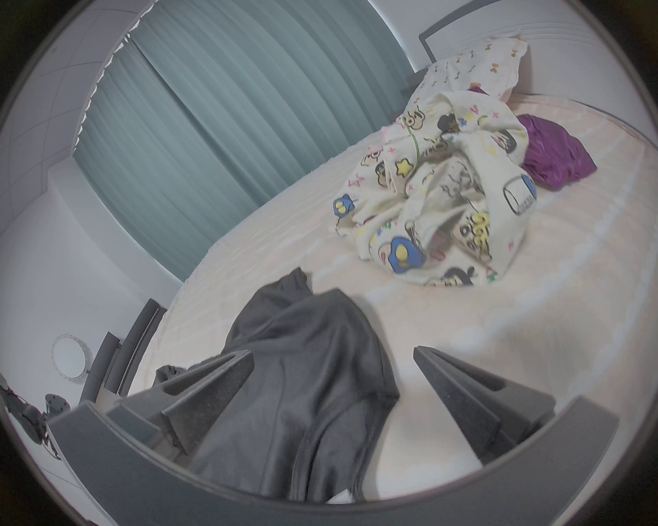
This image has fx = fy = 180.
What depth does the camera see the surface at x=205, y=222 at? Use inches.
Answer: Around 61.3 inches.
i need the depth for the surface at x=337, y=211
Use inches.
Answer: Around 9.7 inches.
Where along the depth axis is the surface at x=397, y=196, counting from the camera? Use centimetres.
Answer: Around 19.6 centimetres.
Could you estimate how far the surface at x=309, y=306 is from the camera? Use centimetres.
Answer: Around 16.2 centimetres.
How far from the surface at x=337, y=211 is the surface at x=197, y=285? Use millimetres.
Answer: Around 773 millimetres.
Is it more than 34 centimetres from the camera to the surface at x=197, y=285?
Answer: Yes.
